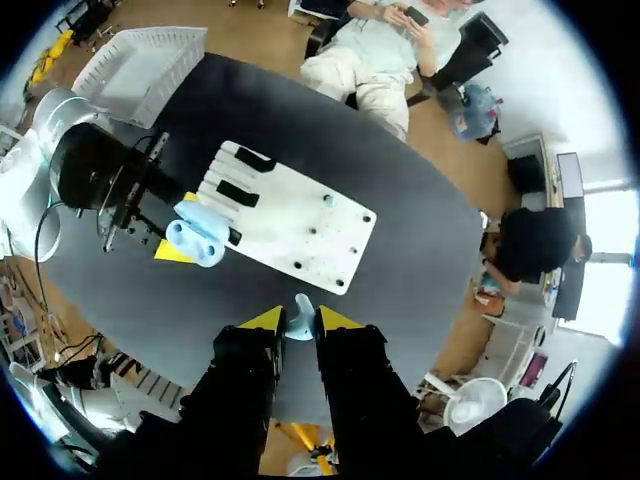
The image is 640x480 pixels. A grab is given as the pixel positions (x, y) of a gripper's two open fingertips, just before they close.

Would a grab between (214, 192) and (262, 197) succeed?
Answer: Yes

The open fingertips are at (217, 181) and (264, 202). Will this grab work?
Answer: Yes

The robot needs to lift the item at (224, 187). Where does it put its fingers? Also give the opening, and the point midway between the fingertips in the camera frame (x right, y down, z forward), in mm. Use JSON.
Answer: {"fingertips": [[215, 182], [264, 206]], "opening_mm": 90, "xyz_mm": [-107, -60, 313]}

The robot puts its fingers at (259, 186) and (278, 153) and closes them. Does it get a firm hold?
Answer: Yes

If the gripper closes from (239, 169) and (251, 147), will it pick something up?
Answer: Yes

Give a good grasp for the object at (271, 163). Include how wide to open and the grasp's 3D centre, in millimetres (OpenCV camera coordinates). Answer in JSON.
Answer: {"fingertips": [[249, 174], [261, 152]], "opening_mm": 42, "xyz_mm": [-85, -112, 319]}

